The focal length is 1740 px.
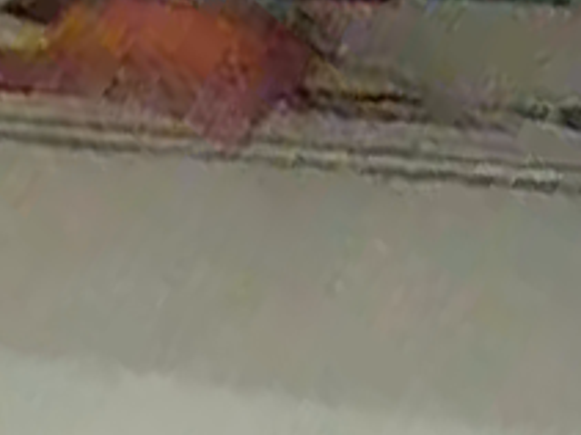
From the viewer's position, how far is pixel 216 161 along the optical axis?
67.4 cm

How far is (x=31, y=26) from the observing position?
66.4 centimetres

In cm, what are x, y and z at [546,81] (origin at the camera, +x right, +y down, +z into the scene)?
(8.3, -4.4, 57.7)

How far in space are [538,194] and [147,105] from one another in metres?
0.154

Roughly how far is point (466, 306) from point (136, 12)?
0.176 meters

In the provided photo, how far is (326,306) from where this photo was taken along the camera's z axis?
726mm

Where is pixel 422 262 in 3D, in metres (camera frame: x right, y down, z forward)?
(0.051, 0.018, 0.676)

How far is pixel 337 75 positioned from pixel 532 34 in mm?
78

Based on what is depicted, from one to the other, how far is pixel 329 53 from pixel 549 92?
78 mm

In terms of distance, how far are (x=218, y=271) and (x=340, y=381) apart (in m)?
0.078

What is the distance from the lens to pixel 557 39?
0.561 meters

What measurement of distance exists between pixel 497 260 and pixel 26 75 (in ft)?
0.646

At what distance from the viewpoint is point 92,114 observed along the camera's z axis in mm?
686

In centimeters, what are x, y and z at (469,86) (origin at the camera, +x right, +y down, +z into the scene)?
(6.0, -4.4, 59.3)

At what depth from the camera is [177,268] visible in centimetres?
75.2

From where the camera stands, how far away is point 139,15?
0.635 meters

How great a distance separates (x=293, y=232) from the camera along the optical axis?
69.1cm

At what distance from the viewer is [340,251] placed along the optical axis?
2.249ft
